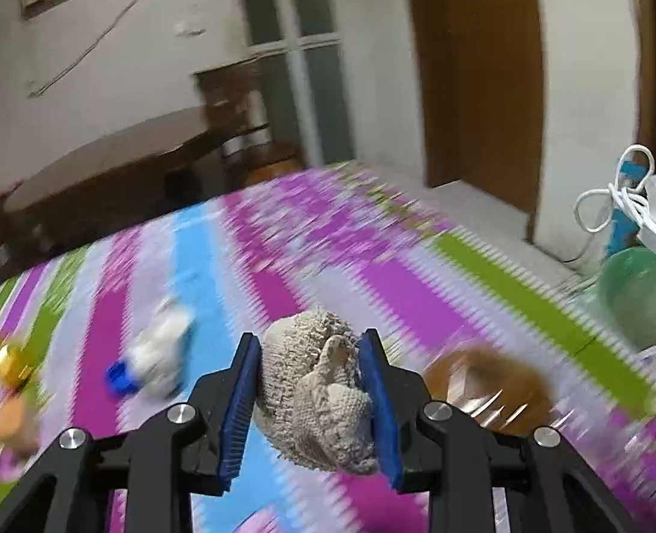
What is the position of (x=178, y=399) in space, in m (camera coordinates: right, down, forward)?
(-0.125, 0.113, 0.279)

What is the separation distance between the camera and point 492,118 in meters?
1.81

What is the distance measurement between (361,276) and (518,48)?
5.718 ft

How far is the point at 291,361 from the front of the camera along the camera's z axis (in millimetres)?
102

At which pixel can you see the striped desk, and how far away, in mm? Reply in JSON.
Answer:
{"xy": [200, 267], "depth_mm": 453}

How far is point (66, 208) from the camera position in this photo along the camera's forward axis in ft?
3.31

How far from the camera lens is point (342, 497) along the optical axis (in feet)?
0.65

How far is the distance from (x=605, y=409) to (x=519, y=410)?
0.10 metres

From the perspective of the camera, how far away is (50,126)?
5.501ft

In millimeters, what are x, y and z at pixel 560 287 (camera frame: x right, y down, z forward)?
(995, 95, 1341)

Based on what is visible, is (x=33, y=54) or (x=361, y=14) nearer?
(x=33, y=54)

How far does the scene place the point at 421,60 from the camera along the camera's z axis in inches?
72.73

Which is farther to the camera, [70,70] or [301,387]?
[70,70]

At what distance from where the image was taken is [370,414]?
0.09 m

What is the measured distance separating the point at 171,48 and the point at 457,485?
7.968 ft

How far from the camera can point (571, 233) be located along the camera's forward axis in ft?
4.45

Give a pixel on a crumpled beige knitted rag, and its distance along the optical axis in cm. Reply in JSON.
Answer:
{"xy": [317, 393], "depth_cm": 8.4}

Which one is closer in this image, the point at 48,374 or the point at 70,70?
the point at 48,374

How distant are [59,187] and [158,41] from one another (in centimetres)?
132.0
